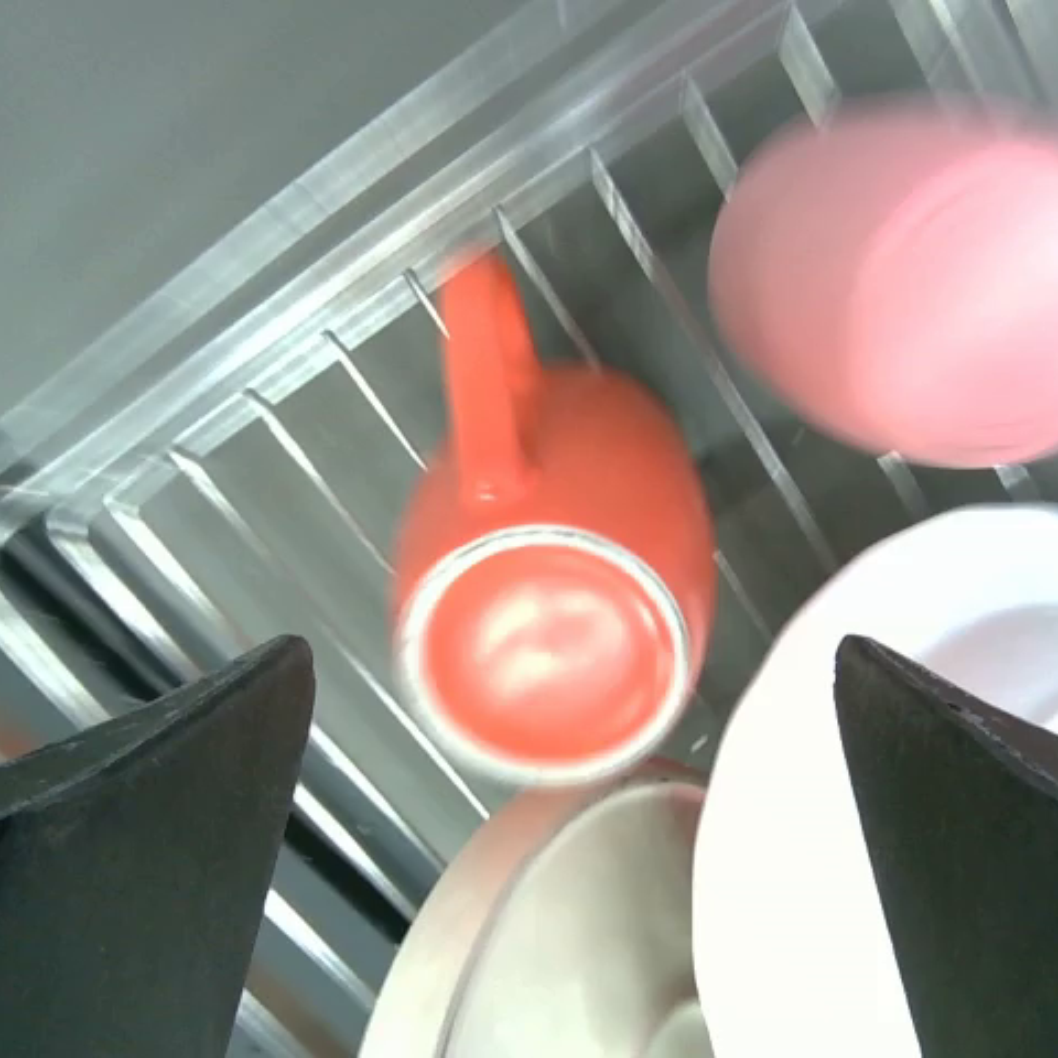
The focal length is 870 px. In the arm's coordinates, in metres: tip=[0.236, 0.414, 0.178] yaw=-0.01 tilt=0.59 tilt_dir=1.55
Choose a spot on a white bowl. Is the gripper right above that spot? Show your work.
White bowl: pixel (794, 827)
Spot straight below the gripper: (574, 602)
Error right in the picture ≈ 0.056 m
Error up in the picture ≈ -0.068 m
Picture right, in the arm's axes = (cos(yaw), sin(yaw)) = (cos(-0.01), sin(-0.01)) = (1.000, -0.010)
Picture up, in the arm's axes = (-sin(yaw), cos(yaw)) = (0.010, 1.000)
Move = error right × picture right + error up × picture up = 0.056 × (1.000, -0.010) + (-0.068) × (0.010, 1.000) = (0.055, -0.069) m
New position = tip + move = (0.236, 0.414) + (0.055, -0.069) = (0.291, 0.345) m
Distance to move = √(0.055² + (-0.069)²) = 0.088 m
Lined up (within 0.02 m)? 0.088 ≥ 0.02, so no
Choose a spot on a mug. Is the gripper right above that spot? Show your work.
Mug: pixel (554, 574)
Spot straight below the gripper: (574, 602)
Error right in the picture ≈ -0.004 m
Error up in the picture ≈ 0.006 m
Picture right, in the arm's axes = (cos(yaw), sin(yaw)) = (cos(-0.01), sin(-0.01)) = (1.000, -0.010)
Picture up, in the arm's axes = (-sin(yaw), cos(yaw)) = (0.010, 1.000)
Move = error right × picture right + error up × picture up = -0.004 × (1.000, -0.010) + 0.006 × (0.010, 1.000) = (-0.004, 0.006) m
New position = tip + move = (0.236, 0.414) + (-0.004, 0.006) = (0.232, 0.420) m
Distance to move = √((-0.004)² + 0.006²) = 0.007 m
Lined up (within 0.02 m)? 0.007 < 0.02, so yes
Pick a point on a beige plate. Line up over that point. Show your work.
Beige plate: pixel (554, 937)
Spot straight below the gripper: (574, 602)
Error right in the picture ≈ -0.004 m
Error up in the picture ≈ -0.096 m
Picture right, in the arm's axes = (cos(yaw), sin(yaw)) = (cos(-0.01), sin(-0.01)) = (1.000, -0.010)
Picture up, in the arm's axes = (-sin(yaw), cos(yaw)) = (0.010, 1.000)
Move = error right × picture right + error up × picture up = -0.004 × (1.000, -0.010) + (-0.096) × (0.010, 1.000) = (-0.005, -0.096) m
New position = tip + move = (0.236, 0.414) + (-0.005, -0.096) = (0.231, 0.318) m
Distance to move = √((-0.005)² + (-0.096)²) = 0.096 m
Already lined up (within 0.02 m)? 0.096 ≥ 0.02, so no
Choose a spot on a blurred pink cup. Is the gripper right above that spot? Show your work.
Blurred pink cup: pixel (937, 289)
Spot straight below the gripper: (574, 602)
Error right in the picture ≈ 0.061 m
Error up in the picture ≈ 0.062 m
Picture right, in the arm's axes = (cos(yaw), sin(yaw)) = (cos(-0.01), sin(-0.01)) = (1.000, -0.010)
Picture up, in the arm's axes = (-sin(yaw), cos(yaw)) = (0.010, 1.000)
Move = error right × picture right + error up × picture up = 0.061 × (1.000, -0.010) + 0.062 × (0.010, 1.000) = (0.062, 0.061) m
New position = tip + move = (0.236, 0.414) + (0.062, 0.061) = (0.298, 0.475) m
Distance to move = √(0.062² + 0.061²) = 0.087 m
Lined up (within 0.02 m)? 0.087 ≥ 0.02, so no
